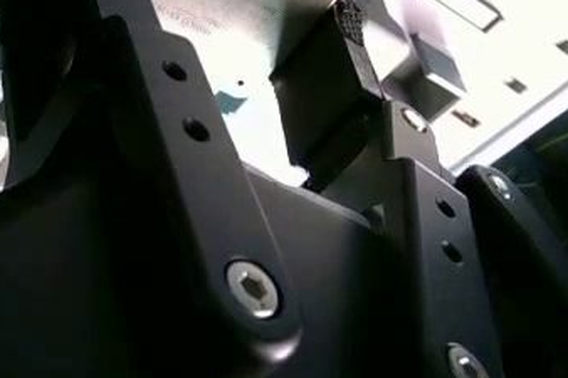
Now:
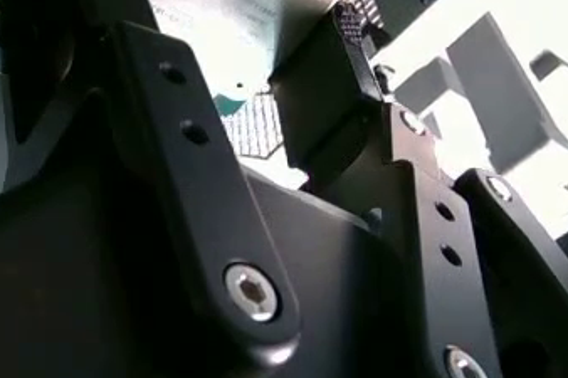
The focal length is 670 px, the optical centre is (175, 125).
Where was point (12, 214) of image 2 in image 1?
on the gripper
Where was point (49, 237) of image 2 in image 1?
on the gripper
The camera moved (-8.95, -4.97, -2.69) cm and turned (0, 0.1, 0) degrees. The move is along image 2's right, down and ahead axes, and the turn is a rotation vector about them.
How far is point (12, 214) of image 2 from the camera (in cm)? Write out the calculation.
Same point in image 1: it moves with the camera, so can't triangulate
Depth ~ 7.4 cm
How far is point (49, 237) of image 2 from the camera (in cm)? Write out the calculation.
Same point in image 1: it moves with the camera, so can't triangulate
Depth ~ 7.3 cm
